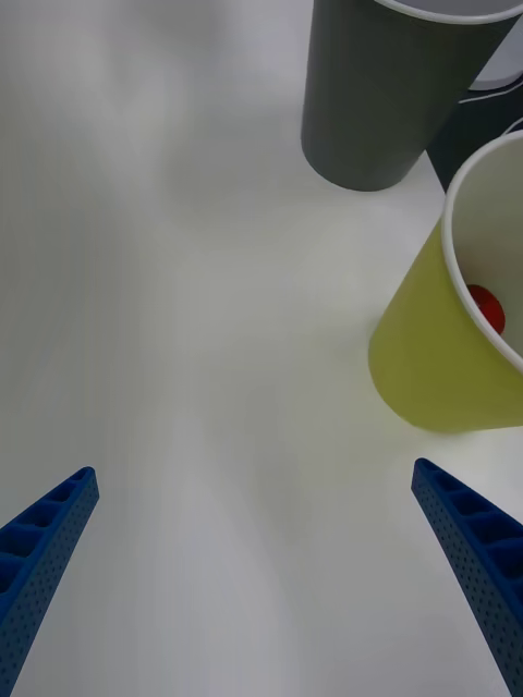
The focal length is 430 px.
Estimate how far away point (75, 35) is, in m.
0.612
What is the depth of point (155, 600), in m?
0.382
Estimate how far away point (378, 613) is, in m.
0.400
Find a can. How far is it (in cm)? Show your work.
Position in the image: (489, 306)
Endpoints: (475, 284), (504, 328)
Span in the image = sqrt((504 - 475)**2 + (328 - 284)**2) = 53 px
Real span ~ 5.4 cm
Distance from the camera = focal length * real span / span in the image = 430 * 5.4 / 53 = 43.8 cm
